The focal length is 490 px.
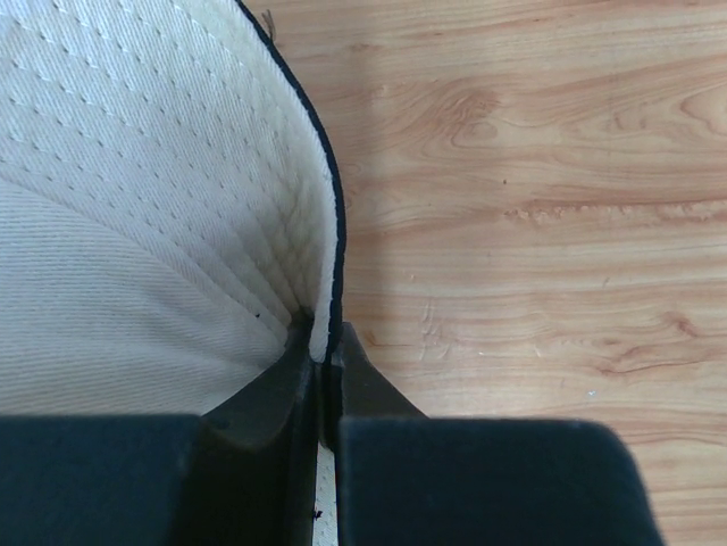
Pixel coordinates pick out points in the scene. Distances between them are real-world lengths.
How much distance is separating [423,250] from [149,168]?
144mm

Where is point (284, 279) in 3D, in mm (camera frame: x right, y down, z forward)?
(-27, 2, 169)

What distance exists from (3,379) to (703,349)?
31.1 cm

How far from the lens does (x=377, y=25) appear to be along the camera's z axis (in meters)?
0.262

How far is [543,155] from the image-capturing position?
25.8cm

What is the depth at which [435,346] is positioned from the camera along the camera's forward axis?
0.863ft

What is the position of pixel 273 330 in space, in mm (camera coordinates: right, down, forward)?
(-34, 21, 183)

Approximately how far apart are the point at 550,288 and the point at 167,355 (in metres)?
0.190

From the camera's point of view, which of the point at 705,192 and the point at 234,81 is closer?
the point at 234,81

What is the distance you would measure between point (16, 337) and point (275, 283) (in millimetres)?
89

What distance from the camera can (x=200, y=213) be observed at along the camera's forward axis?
0.174 meters

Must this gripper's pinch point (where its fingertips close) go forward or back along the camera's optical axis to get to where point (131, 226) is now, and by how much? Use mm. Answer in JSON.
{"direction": "forward", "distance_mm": 26}

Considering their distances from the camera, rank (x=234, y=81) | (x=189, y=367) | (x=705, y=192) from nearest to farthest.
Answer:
(x=234, y=81) → (x=189, y=367) → (x=705, y=192)

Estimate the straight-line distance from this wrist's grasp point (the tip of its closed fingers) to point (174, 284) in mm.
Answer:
69

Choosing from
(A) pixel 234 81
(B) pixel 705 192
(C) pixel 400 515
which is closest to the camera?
(C) pixel 400 515

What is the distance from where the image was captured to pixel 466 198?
26.1 cm

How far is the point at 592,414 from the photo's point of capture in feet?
0.847

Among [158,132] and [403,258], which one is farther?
[403,258]

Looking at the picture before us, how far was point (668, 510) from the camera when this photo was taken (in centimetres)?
25.7

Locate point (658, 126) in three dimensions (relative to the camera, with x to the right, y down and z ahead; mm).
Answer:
(152, -75, 253)

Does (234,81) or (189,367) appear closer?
(234,81)

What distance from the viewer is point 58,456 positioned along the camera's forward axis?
32mm

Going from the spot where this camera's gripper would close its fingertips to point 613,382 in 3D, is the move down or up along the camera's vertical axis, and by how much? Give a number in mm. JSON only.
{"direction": "down", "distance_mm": 38}

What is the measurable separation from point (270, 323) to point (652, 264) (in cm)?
20.0

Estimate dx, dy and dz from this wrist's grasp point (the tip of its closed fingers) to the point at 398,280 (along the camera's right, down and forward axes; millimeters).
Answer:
(28, -15, 115)

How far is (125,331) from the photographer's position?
0.176 metres

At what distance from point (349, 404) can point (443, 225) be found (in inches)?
7.46
